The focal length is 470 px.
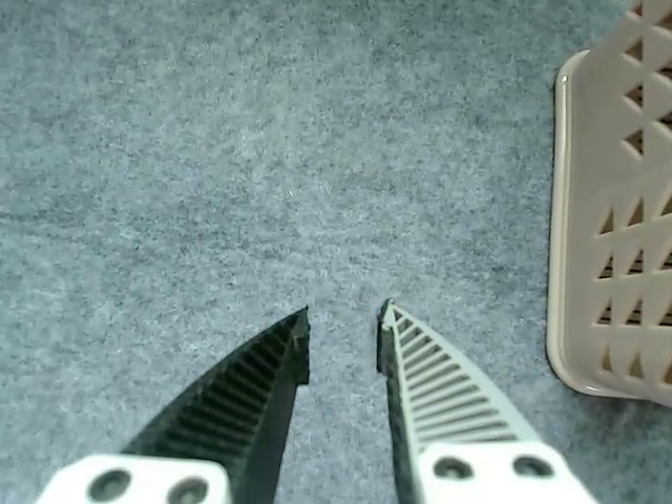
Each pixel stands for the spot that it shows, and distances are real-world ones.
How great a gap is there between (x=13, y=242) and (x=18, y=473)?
0.088m

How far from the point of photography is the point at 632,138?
15.2 centimetres

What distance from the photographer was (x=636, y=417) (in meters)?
0.186

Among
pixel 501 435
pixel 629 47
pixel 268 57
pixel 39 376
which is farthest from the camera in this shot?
pixel 268 57

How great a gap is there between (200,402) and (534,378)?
0.466 ft

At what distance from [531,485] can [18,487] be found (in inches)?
7.45

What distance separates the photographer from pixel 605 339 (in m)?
0.157

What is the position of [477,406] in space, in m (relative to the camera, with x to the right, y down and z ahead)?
(0.027, 0.030, 0.092)

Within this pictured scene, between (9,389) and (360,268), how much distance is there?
0.469 feet

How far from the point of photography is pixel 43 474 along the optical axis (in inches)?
6.97

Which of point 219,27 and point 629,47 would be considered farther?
point 219,27

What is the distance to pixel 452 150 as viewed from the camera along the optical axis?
200 mm

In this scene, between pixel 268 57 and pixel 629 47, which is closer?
pixel 629 47

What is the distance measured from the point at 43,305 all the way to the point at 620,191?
21.4 centimetres

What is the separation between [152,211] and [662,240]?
17.7cm

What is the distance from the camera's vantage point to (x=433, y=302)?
7.50 inches

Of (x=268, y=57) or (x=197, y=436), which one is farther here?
(x=268, y=57)

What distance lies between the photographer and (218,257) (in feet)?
0.626

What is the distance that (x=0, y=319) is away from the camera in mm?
185

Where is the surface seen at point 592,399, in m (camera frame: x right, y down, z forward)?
(0.101, 0.058, 0.186)

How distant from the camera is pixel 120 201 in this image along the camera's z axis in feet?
0.633

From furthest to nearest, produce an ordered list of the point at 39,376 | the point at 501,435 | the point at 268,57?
1. the point at 268,57
2. the point at 39,376
3. the point at 501,435

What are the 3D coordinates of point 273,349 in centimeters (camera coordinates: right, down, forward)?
(-1.5, 2.4, 11.8)
